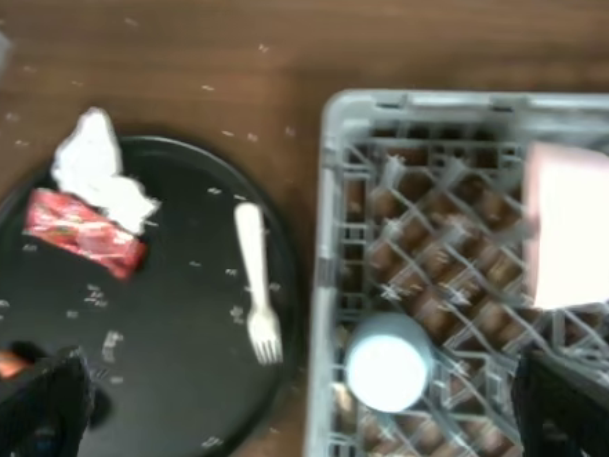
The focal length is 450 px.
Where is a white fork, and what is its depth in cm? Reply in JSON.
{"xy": [264, 330], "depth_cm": 43.4}
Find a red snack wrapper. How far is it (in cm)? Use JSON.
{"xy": [65, 222], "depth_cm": 47.9}
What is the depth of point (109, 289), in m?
0.471
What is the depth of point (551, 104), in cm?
36.1
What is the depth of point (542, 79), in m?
0.465
